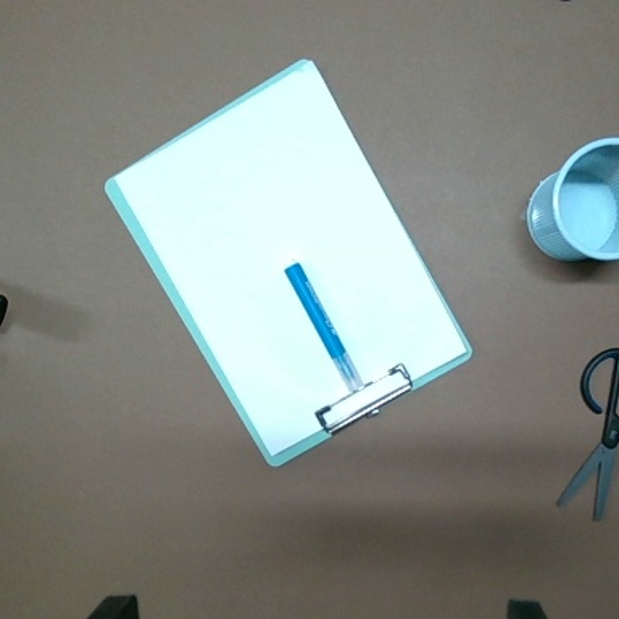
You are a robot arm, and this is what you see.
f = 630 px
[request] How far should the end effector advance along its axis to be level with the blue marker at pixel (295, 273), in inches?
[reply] 16.5
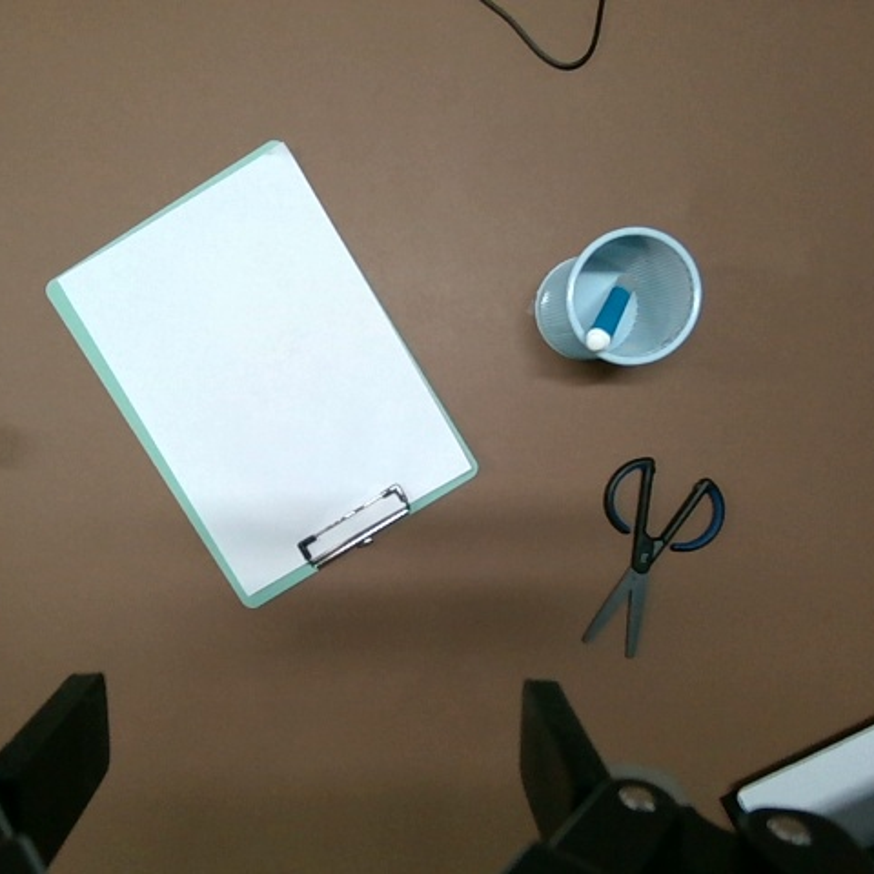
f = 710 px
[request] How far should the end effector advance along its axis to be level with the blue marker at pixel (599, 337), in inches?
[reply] 11.5
